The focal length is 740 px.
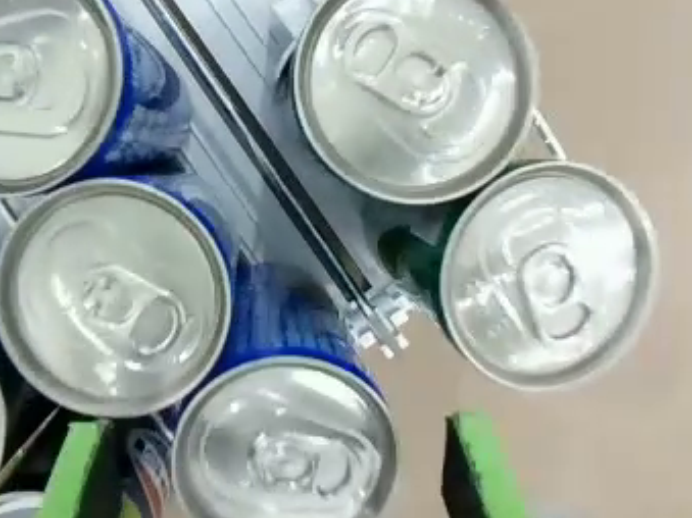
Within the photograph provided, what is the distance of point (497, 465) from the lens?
0.431 ft

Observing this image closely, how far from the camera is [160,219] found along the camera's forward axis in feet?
0.487

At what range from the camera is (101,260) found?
0.487 ft

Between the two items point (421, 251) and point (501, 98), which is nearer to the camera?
point (501, 98)

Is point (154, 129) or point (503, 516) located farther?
point (154, 129)

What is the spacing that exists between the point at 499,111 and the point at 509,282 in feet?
0.123

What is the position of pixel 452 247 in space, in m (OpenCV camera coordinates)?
(0.023, -0.002, 0.156)

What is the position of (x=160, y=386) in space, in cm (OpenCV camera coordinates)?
(-4.0, 2.8, 15.4)

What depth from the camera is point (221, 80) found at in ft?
0.908

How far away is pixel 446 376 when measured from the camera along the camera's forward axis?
0.313 metres

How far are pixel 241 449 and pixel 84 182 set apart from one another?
67mm

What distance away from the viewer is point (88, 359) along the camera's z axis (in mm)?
151

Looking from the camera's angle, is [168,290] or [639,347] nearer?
[168,290]

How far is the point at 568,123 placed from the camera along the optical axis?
0.300m

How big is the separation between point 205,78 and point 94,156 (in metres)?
0.135

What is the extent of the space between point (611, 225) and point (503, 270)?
0.029 meters

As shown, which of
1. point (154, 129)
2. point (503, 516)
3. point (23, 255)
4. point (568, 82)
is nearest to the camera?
point (503, 516)

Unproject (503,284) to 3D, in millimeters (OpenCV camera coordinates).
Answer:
(35, 6, 159)

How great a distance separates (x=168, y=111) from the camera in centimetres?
22.0

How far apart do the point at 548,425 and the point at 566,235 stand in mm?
186

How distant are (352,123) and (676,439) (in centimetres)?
27.2

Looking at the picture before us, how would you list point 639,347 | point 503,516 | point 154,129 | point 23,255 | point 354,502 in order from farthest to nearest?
point 639,347, point 154,129, point 354,502, point 23,255, point 503,516

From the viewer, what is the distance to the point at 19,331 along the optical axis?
0.489 feet
